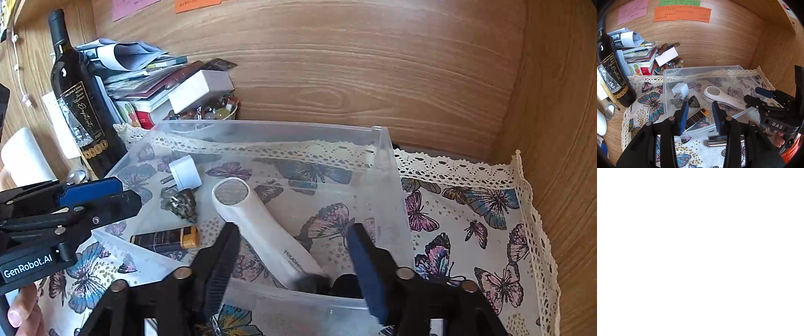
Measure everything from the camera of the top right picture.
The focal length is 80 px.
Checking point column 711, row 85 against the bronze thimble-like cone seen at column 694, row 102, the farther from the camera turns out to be point column 711, row 85.
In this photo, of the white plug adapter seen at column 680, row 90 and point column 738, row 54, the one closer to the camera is the white plug adapter seen at column 680, row 90.
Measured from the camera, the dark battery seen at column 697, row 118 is 17.0 centimeters away.
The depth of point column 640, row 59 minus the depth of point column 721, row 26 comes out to -9.2 centimeters.
